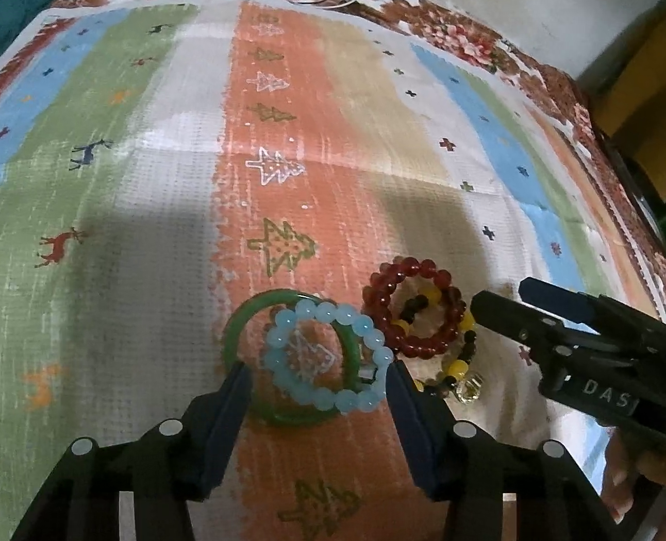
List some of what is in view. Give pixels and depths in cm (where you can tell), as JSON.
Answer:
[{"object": "green bangle", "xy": [237, 335]}, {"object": "striped cloth", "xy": [149, 240], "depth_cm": 16.0}, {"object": "dark red bead bracelet", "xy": [409, 268]}, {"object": "pale blue bead bracelet", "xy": [283, 325]}]

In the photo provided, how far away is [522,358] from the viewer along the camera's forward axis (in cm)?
21.8

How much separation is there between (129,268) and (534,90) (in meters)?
1.064

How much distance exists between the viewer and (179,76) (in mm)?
239

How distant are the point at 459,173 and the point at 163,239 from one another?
28.1cm

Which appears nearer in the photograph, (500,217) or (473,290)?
(473,290)

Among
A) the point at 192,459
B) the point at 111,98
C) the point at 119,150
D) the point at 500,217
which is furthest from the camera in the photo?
the point at 500,217

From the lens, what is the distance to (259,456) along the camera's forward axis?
5.07 inches

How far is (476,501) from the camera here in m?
0.047

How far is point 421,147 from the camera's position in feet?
0.987

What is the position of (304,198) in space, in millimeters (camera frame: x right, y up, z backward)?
(-19, 50, -214)

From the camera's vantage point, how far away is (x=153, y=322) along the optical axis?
14.1 centimetres

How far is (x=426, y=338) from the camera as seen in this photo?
0.624ft

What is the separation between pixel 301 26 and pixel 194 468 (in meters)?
0.523

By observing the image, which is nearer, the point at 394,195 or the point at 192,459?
the point at 192,459

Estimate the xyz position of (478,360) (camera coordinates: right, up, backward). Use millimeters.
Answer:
(104, -62, -202)

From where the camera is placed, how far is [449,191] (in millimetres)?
278

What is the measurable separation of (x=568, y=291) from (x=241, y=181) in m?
0.232
